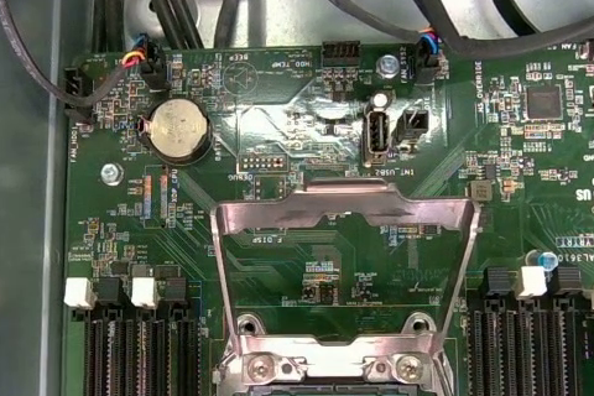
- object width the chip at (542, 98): 1 centimeter
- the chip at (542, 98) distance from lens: 16 centimeters
